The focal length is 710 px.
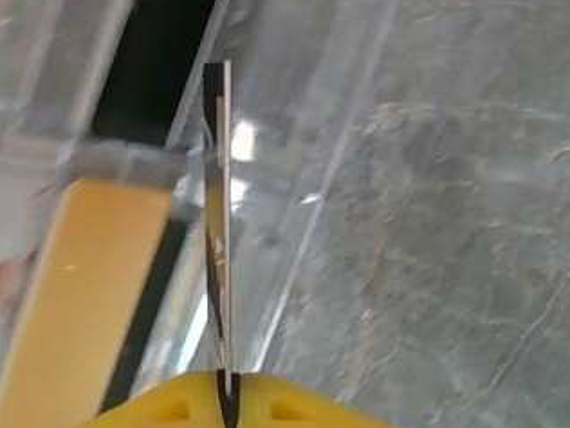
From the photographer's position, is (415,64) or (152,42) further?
(415,64)

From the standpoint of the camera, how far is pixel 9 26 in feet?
0.809

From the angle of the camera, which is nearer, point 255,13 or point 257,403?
point 257,403

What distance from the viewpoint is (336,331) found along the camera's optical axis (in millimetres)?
236

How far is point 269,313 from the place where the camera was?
9.42 inches

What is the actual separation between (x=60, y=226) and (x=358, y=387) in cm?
11.3

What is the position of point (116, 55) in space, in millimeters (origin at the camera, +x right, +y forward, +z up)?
(-42, 169, 39)

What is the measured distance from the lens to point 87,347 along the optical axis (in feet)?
0.649

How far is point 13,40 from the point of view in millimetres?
247

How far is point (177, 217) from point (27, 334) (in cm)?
5.3

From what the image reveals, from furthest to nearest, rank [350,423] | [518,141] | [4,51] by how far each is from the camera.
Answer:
[4,51]
[518,141]
[350,423]

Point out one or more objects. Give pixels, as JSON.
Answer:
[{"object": "thin card", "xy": [220, 224]}]

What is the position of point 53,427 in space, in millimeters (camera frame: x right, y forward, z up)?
(-65, 198, -59)

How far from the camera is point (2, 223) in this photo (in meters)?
0.167

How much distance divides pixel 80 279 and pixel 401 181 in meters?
0.104

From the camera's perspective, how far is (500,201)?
0.223 m

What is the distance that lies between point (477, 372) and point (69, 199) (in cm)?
13.6

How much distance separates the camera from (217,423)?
0.259 feet
